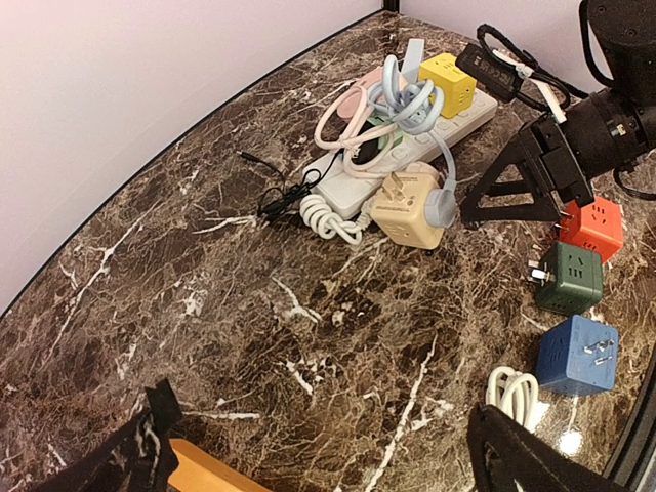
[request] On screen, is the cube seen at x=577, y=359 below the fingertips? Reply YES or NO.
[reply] NO
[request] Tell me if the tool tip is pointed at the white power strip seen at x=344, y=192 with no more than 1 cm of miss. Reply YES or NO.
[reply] NO
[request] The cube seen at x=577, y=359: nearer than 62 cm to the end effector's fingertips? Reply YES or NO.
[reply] YES
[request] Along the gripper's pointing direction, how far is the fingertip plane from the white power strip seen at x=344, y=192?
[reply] around 310 mm
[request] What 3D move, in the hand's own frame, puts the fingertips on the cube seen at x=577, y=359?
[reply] right: 216 mm, then down: 94 mm, then forward: 113 mm
